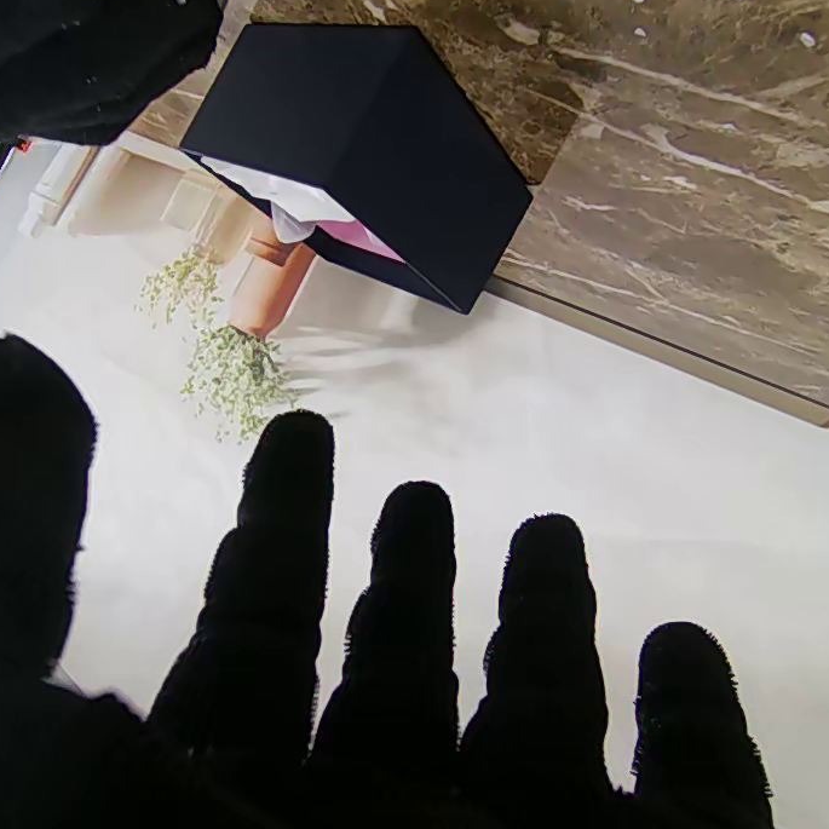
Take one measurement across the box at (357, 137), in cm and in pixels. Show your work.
Actual size ~ 17.1 cm
Opposite edges: (229, 65), (517, 227)
Apparent size = sqrt((517 - 229)**2 + (227 - 65)**2) = 330 px
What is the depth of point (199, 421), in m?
0.805
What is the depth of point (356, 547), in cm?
68.2
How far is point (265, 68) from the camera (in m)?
0.318
